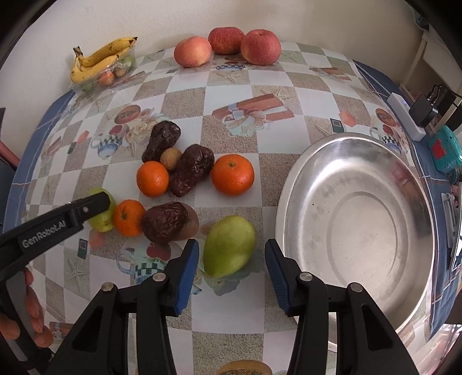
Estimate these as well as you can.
Operator: From the small tan fruit near (170, 156), how far is the green fruit near (230, 242)?
Robot: 104 millimetres
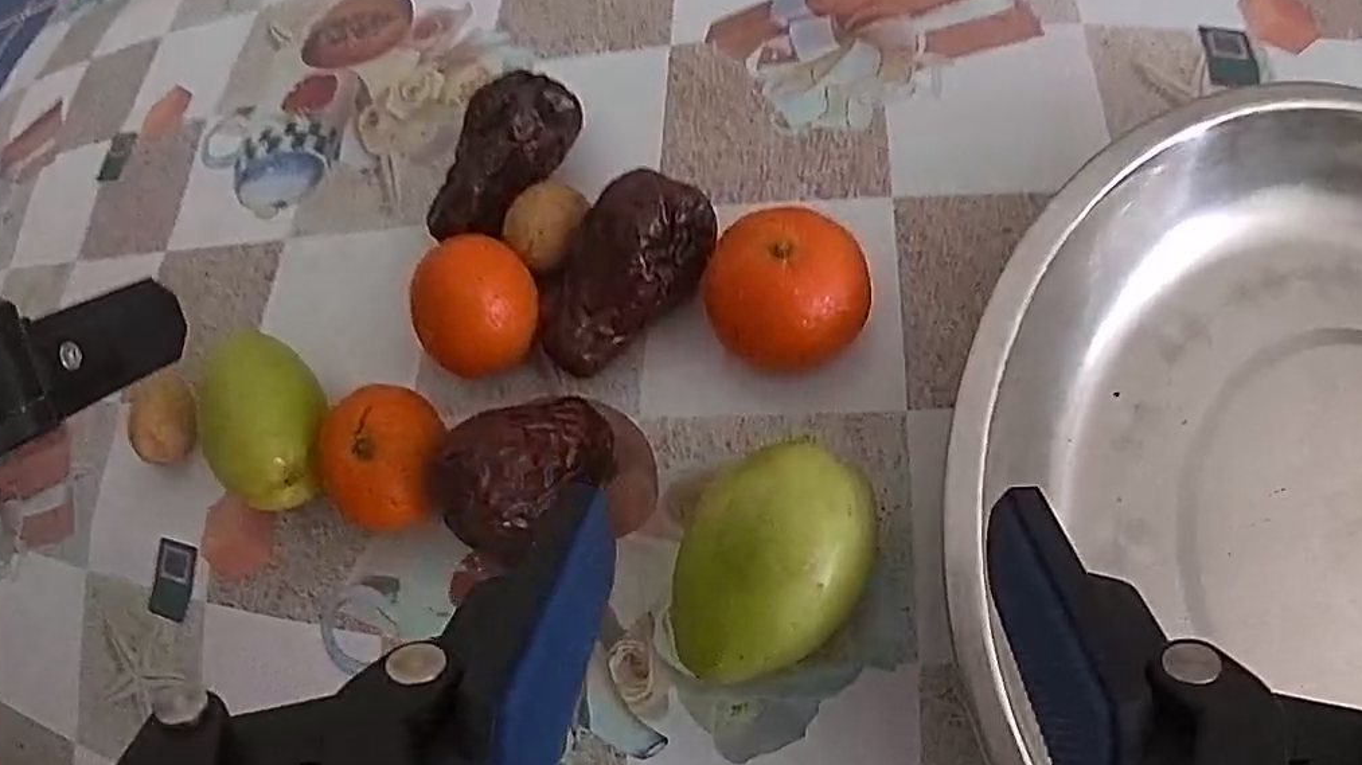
Operator: From the green fruit near (779, 543), how far is the small tan fruit near (539, 227)?
Robot: 103 millimetres
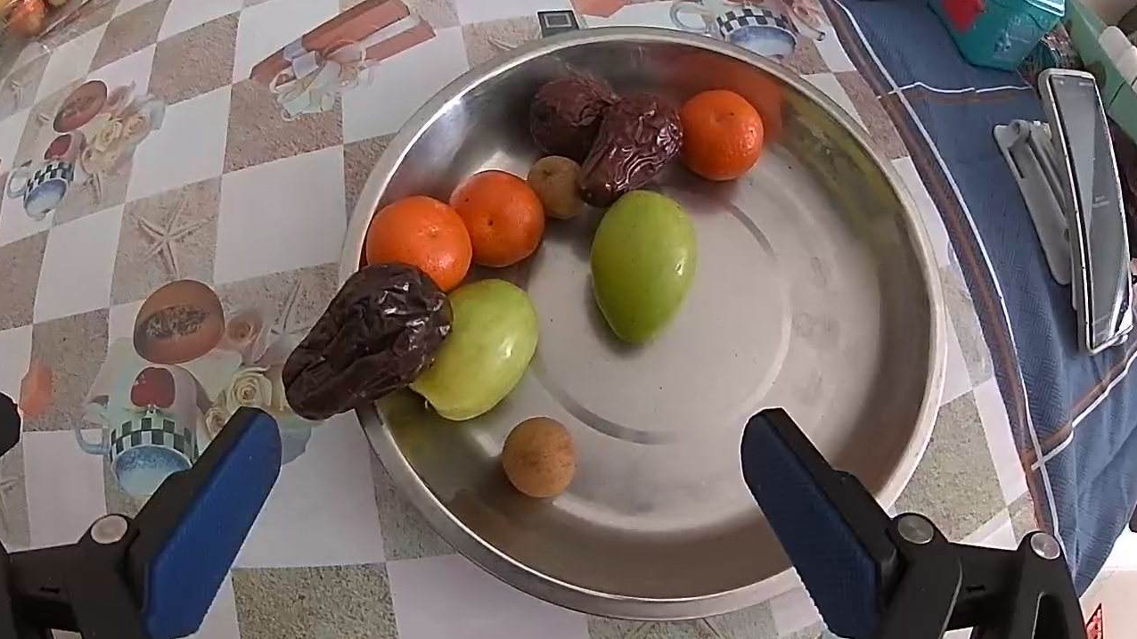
Operator: From the dark wrinkled fruit near (383, 329), how far is the metal bowl near (813, 309)?
Robot: 172 millimetres
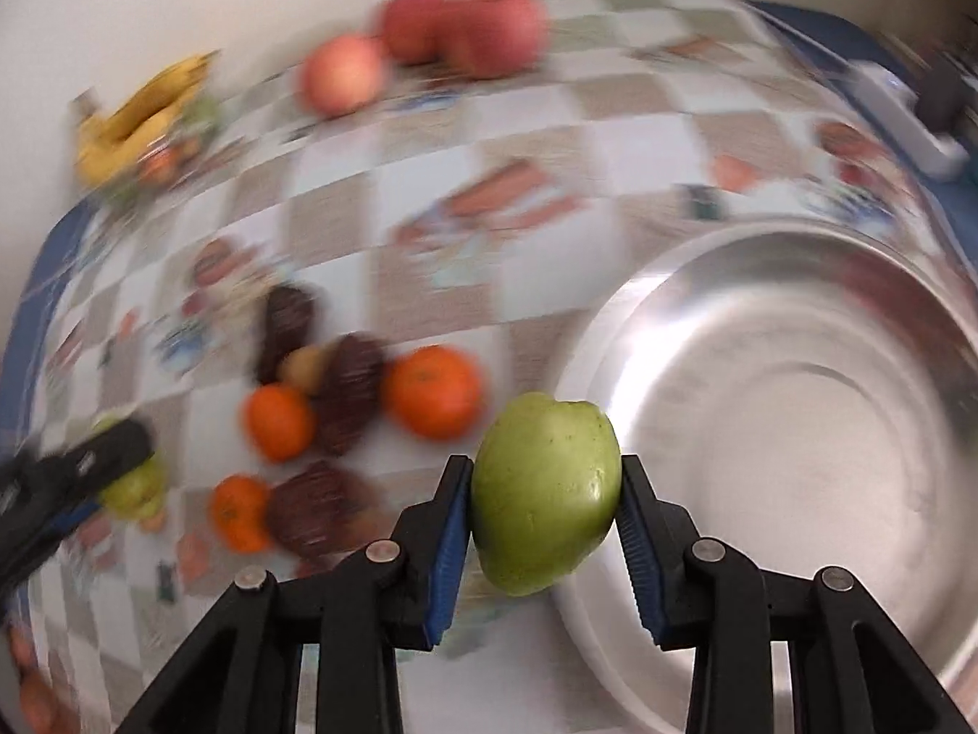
Operator: From the steel bowl near (796, 390), how far is the white power strip near (876, 89)?
Robot: 293 millimetres
